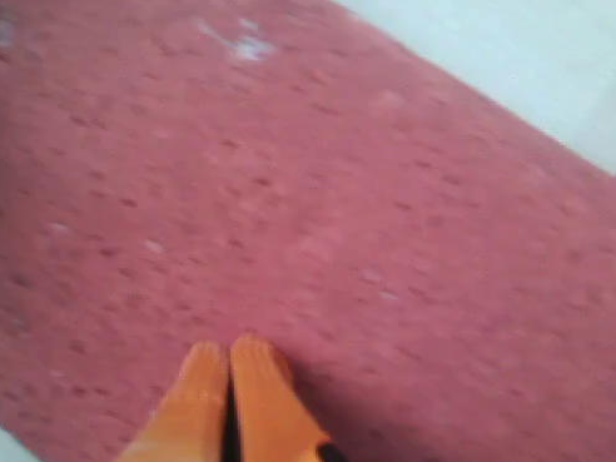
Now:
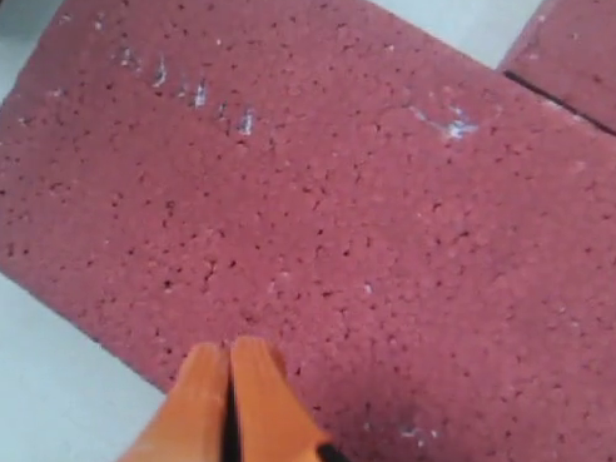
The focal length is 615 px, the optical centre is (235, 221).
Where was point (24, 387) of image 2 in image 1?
out of view
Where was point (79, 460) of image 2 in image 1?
out of view
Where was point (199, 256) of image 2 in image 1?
hidden
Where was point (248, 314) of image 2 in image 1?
out of view
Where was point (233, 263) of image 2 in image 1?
hidden
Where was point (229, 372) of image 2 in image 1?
on the gripper
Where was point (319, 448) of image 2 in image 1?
on the gripper
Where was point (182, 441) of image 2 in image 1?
on the gripper
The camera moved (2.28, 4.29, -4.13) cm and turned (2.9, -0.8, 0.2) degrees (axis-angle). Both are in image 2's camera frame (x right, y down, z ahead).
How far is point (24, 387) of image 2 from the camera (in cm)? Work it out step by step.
Match in image 1: out of view, so can't triangulate
Depth by eye ≈ 22.3 cm
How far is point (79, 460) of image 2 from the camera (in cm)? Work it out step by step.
Match in image 1: out of view, so can't triangulate
Depth by eye ≈ 21.9 cm
